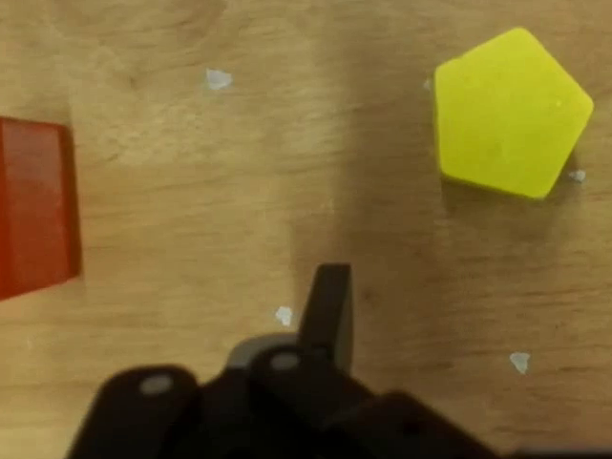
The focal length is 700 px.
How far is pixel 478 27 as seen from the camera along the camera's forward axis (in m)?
0.200

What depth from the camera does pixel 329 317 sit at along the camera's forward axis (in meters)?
0.130

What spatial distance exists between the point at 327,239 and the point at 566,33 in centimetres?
9.3

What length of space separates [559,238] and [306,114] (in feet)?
0.274

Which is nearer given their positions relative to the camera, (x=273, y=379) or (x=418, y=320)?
(x=273, y=379)

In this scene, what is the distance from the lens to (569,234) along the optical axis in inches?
7.82

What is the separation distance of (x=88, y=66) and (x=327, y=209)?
3.23 inches

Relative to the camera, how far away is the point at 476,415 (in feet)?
0.678

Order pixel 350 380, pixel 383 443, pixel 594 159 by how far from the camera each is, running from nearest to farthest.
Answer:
pixel 383 443 < pixel 350 380 < pixel 594 159

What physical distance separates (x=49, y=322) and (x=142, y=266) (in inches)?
1.33

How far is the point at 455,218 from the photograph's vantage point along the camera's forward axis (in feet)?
0.670

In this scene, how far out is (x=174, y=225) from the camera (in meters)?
0.220

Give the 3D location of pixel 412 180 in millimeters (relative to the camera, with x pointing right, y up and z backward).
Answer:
(32, 14, -206)

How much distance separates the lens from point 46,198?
0.696 feet

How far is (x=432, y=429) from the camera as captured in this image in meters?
0.089

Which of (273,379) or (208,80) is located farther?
(208,80)

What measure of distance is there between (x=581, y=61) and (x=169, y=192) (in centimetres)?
12.8

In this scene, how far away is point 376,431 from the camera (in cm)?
8.9

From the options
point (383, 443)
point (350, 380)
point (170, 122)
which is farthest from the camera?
point (170, 122)

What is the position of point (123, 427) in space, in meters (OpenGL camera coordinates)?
(-0.024, -0.027, -0.101)

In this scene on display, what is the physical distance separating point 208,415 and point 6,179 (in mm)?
115

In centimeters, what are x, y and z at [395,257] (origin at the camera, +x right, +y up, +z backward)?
(2.7, -0.8, -20.8)
